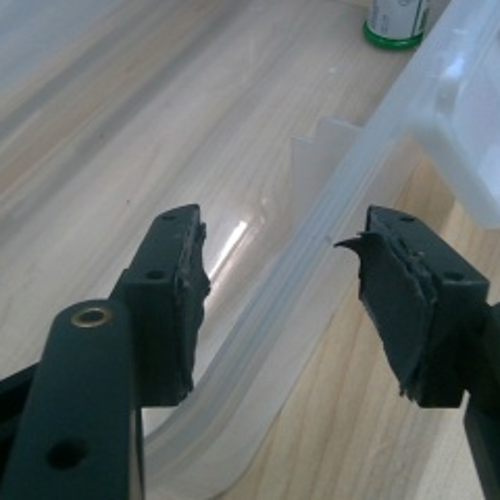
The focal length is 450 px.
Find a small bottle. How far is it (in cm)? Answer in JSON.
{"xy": [394, 34], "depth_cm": 26.8}
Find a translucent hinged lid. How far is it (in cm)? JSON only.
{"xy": [23, 121], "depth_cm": 27.0}
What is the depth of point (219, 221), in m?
0.22
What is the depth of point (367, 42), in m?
0.28
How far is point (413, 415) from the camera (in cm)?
16.3
